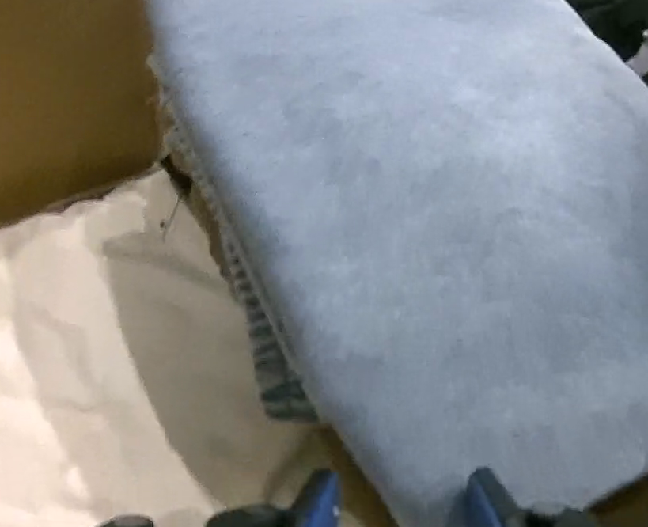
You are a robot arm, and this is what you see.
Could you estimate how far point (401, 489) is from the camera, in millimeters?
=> Roughly 153 millimeters
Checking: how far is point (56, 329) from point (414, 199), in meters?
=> Roughly 0.225 meters
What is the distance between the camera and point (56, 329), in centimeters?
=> Roughly 31.0 centimeters
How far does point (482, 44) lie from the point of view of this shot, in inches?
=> Roughly 9.4 inches
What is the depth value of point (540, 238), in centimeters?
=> Roughly 19.1 centimeters
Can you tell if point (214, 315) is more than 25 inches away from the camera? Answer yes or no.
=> No
